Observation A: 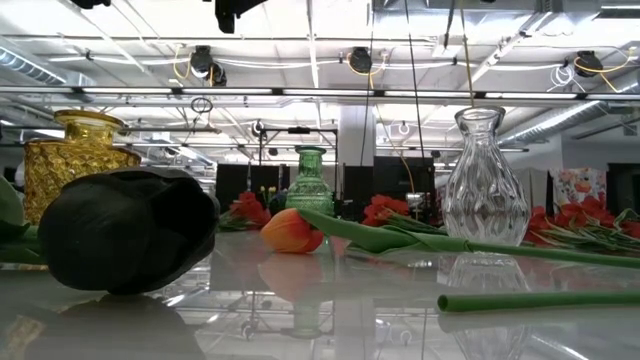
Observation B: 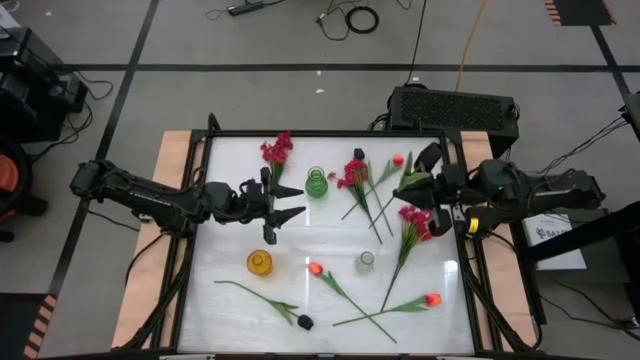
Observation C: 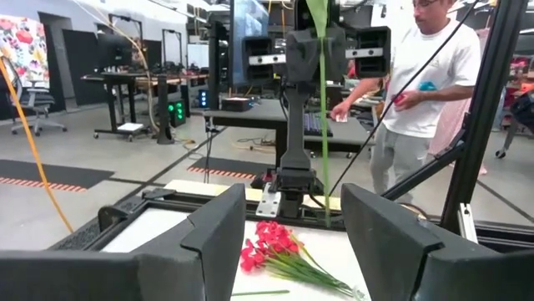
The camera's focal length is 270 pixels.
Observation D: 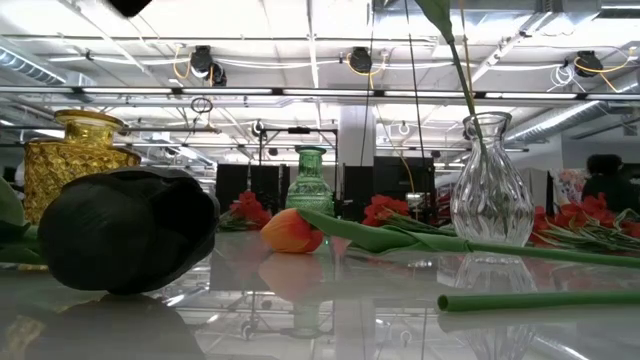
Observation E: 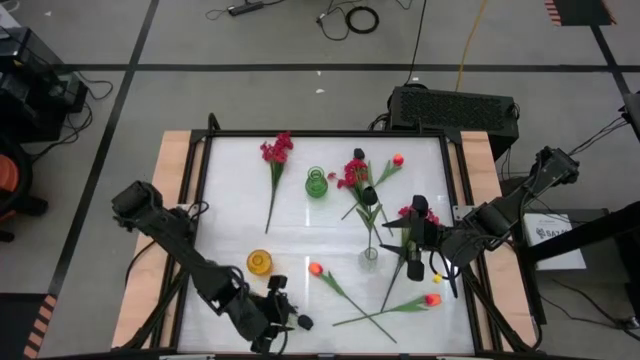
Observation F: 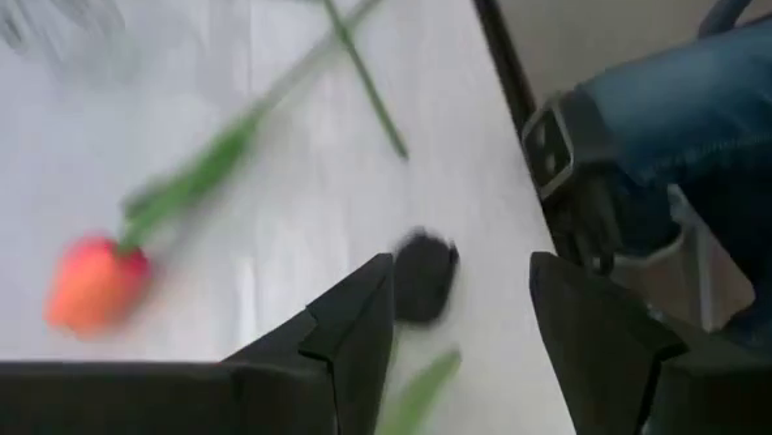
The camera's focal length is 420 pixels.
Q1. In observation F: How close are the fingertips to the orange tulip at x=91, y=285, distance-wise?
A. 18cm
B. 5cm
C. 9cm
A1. A

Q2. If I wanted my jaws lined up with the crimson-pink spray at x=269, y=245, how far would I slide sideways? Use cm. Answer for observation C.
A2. 1cm to the left

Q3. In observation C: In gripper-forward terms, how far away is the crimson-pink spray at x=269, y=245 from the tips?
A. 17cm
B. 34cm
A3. B

